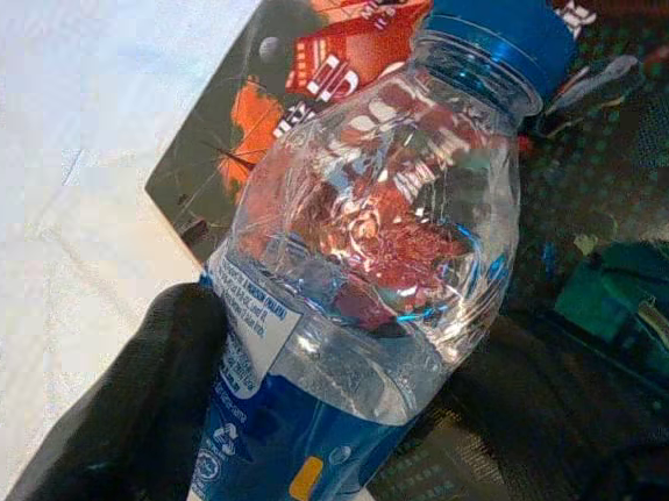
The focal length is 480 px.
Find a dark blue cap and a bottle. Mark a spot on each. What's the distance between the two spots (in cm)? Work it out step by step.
Dark blue cap: pixel (521, 34), depth ≈ 7.5 cm
Bottle: pixel (358, 272), depth ≈ 8.5 cm
Difference in the image plane ≈ 4.6 cm
Depth difference = 8.5 - 7.5 = 1.0 cm
Straight-line distance = sqrt(difference in the image plane^2 + depth difference^2) = sqrt(4.6^2 + 1.0^2) = 4.7 cm
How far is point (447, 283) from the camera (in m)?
0.09
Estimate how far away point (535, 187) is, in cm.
10.3
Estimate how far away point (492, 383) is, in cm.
8.3
